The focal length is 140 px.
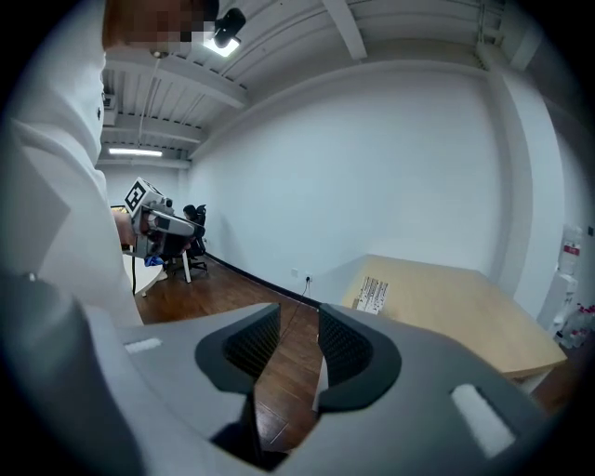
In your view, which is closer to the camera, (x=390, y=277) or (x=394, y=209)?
(x=390, y=277)

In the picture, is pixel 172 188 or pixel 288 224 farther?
pixel 172 188

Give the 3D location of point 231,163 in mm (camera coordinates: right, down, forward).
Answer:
(-1110, -1202, 2030)

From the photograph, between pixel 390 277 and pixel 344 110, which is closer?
pixel 390 277

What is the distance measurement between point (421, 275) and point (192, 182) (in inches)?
180.67

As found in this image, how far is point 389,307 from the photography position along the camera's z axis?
1.391 feet

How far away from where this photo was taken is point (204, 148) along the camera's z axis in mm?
2591

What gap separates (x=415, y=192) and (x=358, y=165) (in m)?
0.50

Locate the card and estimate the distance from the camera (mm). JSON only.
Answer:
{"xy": [373, 293], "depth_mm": 387}

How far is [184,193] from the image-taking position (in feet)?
11.14

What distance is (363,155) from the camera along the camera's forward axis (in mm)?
1018

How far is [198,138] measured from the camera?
2346mm

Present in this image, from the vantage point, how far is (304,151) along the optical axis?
4.317 ft

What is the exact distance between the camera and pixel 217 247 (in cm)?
255.9

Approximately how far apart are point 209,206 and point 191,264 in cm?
120.7

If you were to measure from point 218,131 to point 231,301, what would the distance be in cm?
283.0

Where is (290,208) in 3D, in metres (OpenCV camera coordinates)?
(-0.086, -0.296, 1.492)

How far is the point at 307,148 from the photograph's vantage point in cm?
129.2
